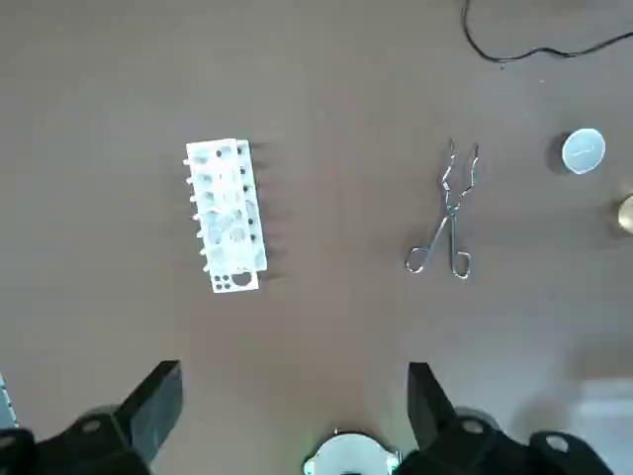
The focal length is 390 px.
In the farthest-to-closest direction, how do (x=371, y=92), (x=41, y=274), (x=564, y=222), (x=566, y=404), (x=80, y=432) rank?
(x=566, y=404) → (x=41, y=274) → (x=564, y=222) → (x=371, y=92) → (x=80, y=432)

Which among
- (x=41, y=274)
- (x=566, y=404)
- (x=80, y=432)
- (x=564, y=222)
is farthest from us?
(x=566, y=404)

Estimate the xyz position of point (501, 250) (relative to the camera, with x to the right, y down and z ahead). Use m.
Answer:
(0.316, 0.014, 0.657)

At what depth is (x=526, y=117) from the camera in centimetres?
60.2

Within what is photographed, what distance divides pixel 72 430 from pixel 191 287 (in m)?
0.615

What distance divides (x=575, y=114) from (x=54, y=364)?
1.018m

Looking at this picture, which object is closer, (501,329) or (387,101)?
(387,101)

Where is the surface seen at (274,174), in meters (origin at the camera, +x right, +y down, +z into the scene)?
(-0.072, -0.112, 0.632)

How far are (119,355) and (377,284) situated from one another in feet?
1.650

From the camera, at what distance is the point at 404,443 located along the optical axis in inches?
29.85

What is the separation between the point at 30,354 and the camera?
0.725 m

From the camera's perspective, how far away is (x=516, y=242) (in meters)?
0.653

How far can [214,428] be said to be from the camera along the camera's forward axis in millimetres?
758

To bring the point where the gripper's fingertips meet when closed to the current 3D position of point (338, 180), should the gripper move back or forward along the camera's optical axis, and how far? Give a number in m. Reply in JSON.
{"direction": "forward", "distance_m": 0.477}

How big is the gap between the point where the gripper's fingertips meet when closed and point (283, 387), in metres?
0.621

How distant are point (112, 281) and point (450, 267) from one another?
600mm

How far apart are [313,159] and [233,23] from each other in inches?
9.28

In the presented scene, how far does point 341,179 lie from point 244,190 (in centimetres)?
16.0

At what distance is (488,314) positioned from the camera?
2.253ft

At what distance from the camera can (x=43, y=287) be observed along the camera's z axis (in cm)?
69.0

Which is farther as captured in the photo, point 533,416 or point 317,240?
point 533,416

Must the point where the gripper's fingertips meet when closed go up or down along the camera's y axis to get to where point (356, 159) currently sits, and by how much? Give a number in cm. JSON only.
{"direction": "up", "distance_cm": 18.6}

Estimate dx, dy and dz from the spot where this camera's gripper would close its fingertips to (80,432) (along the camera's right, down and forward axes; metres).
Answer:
(-0.050, -0.004, -0.062)

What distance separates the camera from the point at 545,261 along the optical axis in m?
0.661

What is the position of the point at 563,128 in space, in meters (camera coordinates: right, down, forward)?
(0.390, -0.183, 0.605)

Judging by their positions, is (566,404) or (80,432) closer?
(80,432)

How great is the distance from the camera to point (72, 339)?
71.5cm
